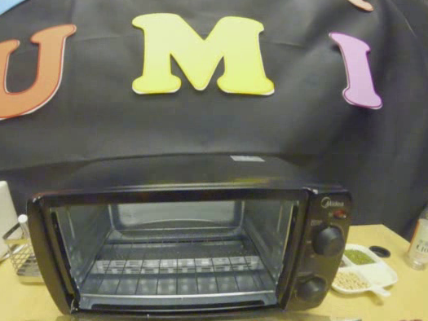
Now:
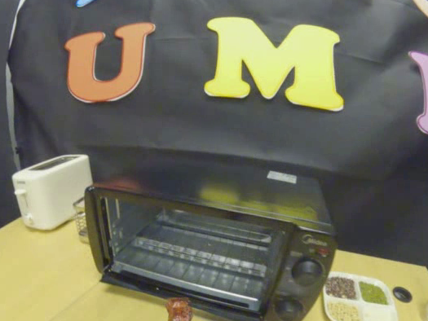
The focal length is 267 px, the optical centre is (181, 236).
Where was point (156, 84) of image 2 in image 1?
[78, 88]
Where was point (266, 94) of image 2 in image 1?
[198, 85]
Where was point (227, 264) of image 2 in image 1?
[213, 266]
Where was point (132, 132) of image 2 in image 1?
[52, 146]
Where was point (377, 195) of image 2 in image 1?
[322, 171]
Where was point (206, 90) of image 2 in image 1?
[135, 89]
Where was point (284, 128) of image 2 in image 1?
[219, 118]
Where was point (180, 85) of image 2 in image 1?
[104, 86]
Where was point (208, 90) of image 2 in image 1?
[136, 88]
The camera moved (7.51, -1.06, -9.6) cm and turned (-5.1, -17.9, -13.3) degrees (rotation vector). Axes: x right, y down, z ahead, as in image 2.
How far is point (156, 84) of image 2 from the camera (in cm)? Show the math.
Same point in image 1: (78, 88)
Lens distortion: too large to triangulate
Depth by eye ≈ 59.0 cm
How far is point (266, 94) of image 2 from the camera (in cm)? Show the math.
Same point in image 1: (198, 85)
Lens distortion: too large to triangulate
Depth by eye ≈ 53.2 cm
